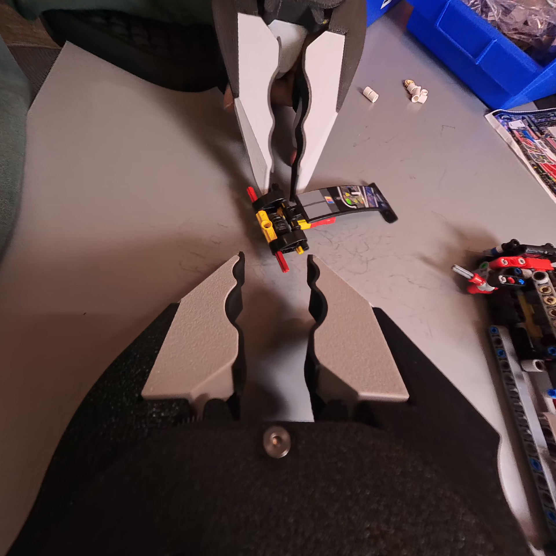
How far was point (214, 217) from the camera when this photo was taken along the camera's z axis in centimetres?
17.7

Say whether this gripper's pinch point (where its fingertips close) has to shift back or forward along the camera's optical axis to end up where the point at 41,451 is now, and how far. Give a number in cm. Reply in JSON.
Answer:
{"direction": "back", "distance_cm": 3.9}

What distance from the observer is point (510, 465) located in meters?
0.15

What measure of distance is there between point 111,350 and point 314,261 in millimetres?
126

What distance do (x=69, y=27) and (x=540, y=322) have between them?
0.45 meters

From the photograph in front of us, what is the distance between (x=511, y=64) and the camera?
0.25m

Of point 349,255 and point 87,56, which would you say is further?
point 87,56

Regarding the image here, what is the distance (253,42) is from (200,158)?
0.282 ft

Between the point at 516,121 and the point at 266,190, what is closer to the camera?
the point at 266,190

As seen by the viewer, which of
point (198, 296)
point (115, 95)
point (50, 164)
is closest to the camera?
point (198, 296)

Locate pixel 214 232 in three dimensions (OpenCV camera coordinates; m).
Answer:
(-0.047, -0.034, 0.172)

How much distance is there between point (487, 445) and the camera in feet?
0.48

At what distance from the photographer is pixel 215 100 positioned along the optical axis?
222 mm

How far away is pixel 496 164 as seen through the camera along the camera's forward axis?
10.13 inches

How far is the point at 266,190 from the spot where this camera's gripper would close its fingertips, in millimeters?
52

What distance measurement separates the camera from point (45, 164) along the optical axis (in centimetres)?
17.0

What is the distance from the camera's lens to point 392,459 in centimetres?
4.7

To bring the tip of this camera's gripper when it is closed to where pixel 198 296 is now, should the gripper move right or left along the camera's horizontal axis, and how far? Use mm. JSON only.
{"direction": "left", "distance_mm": 33}

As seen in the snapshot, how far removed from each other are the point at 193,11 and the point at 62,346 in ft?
0.95

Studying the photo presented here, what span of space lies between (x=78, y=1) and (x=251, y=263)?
27.5 centimetres

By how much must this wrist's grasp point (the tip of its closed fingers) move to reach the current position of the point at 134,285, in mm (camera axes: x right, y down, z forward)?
(-92, 19, -3)

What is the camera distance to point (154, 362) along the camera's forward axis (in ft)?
0.23

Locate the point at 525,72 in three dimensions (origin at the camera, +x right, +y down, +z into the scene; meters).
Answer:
(0.263, -0.218, 0.248)

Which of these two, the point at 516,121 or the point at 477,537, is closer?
the point at 477,537

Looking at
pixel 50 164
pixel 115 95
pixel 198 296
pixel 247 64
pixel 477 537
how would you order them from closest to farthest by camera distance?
pixel 477 537 → pixel 198 296 → pixel 247 64 → pixel 50 164 → pixel 115 95

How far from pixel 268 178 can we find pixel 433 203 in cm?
16.3

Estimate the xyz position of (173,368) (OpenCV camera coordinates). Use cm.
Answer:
(-3.1, 2.7, 6.9)
